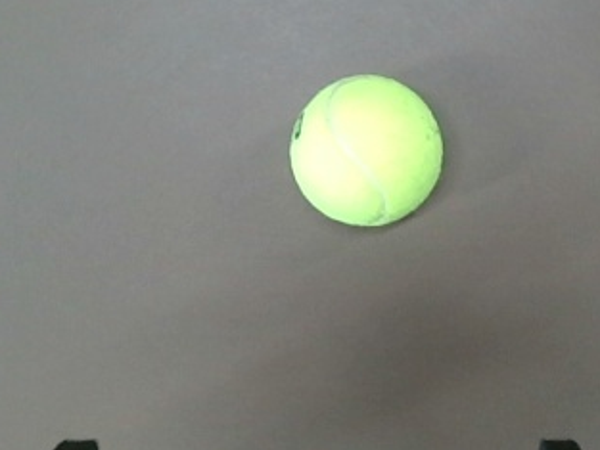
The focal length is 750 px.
What's the camera depth reading for the point at x=12, y=198? Use mm. Digits only. -> 373
How far off is the point at x=87, y=246 from whoever took this picture? Use mm. Digits only. -> 373
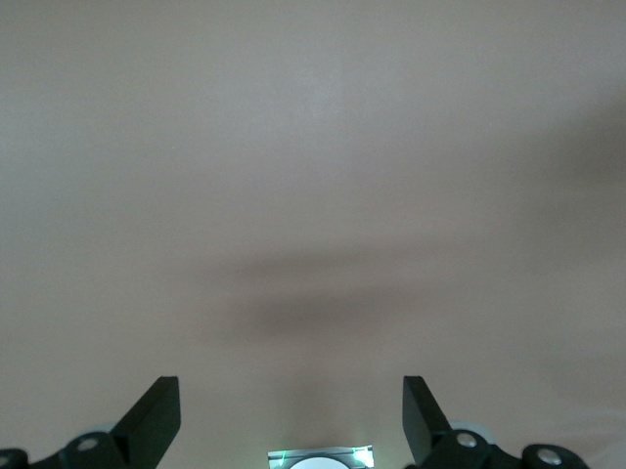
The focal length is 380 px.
What's the camera depth reading for the point at x=367, y=255? Use mm. Digits only. -> 617
How far off is the point at x=362, y=187 from whoever took this picture? Use mm. Digits only. -> 595
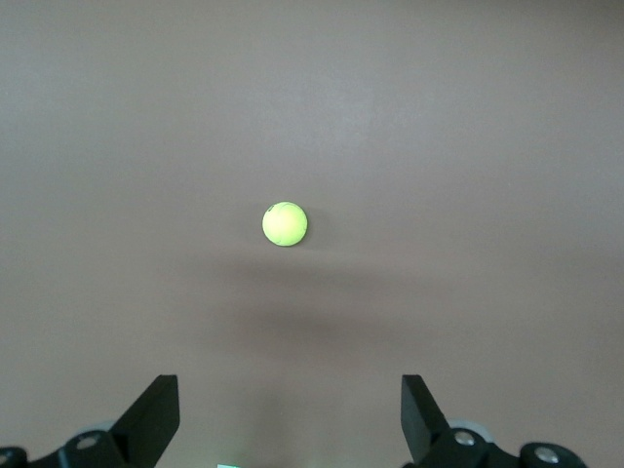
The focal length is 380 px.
What's the camera depth reading for the point at x=394, y=213? Use mm. Digits only. -> 583
How far off is the point at x=578, y=214 from whoever took this picture? Use mm. Digits only. -> 565
